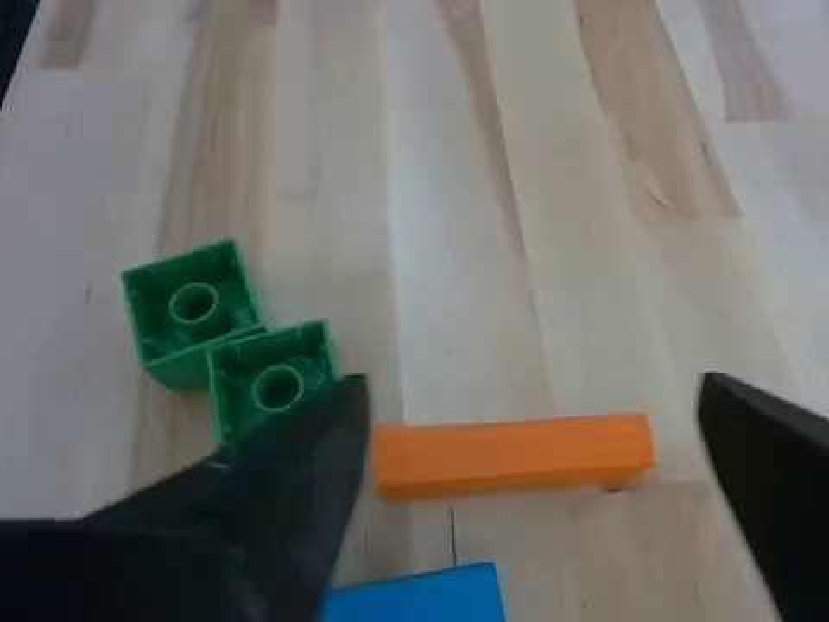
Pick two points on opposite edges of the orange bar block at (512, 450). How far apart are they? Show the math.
Real span ~ 1.8 cm
Endpoints: (511, 424), (514, 490)
Span in the image = sqrt((514 - 511)**2 + (490 - 424)**2) = 66 px
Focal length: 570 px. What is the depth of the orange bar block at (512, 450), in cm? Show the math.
Distance from the camera = focal length * real span / span in the image = 570 * 1.8 / 66 = 15.5 cm
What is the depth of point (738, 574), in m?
0.156
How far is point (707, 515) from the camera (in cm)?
16.3
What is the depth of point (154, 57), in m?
0.227
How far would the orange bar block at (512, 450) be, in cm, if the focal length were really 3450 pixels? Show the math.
Distance from the camera = focal length * real span / span in the image = 3450 * 1.8 / 66 = 94.1 cm
